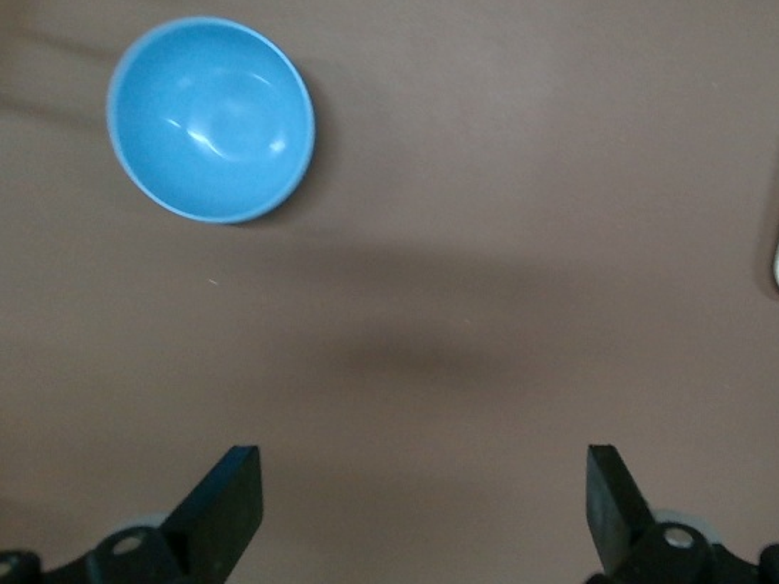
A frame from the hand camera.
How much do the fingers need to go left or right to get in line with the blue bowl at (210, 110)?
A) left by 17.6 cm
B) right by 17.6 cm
A
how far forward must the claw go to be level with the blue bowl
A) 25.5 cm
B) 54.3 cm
A
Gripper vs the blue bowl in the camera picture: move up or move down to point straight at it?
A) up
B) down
A
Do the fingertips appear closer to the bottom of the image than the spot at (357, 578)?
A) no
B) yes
A
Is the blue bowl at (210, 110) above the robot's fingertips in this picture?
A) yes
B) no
A
